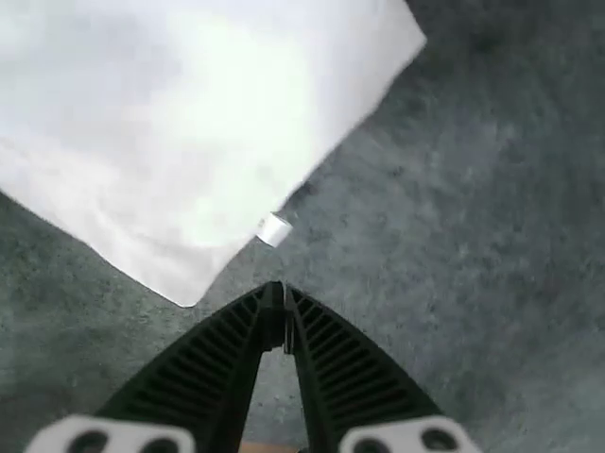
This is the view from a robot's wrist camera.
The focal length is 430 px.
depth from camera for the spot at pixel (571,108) I'd estimate 19.0 cm.
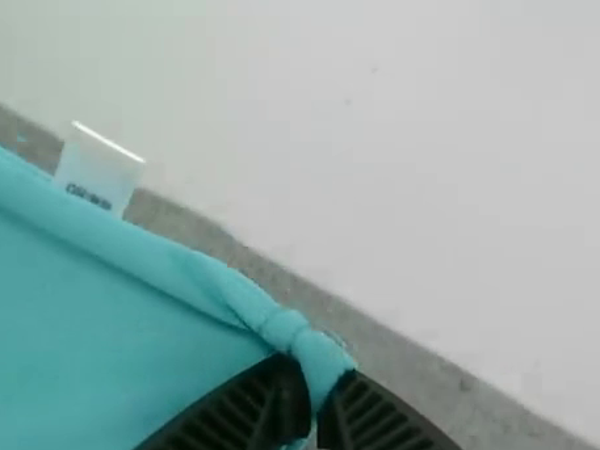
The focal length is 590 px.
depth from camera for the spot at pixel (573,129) I'd estimate 26.4 cm.
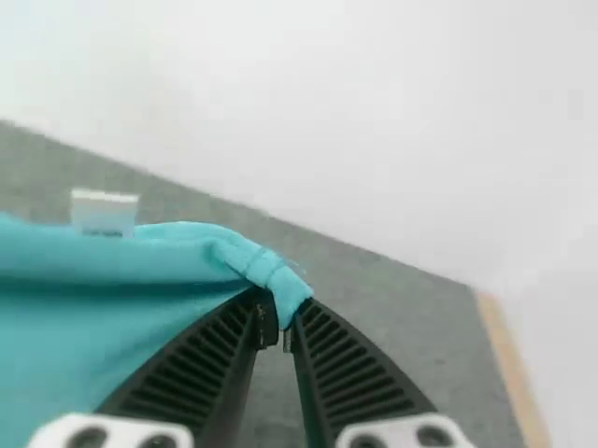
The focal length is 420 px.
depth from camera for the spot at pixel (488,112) I'd estimate 46.1 cm.
